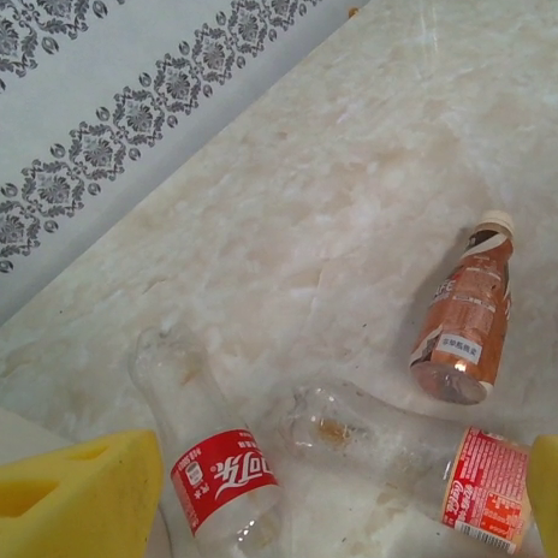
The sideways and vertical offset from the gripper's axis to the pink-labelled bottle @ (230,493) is 2.8 in to the left and 6.8 in down.
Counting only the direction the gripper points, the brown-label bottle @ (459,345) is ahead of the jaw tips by 7.4 in.
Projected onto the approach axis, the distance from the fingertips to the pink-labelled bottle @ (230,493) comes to 5.4 in.
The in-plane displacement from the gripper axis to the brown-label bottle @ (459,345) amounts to 2.9 in to the right and 3.8 in down.
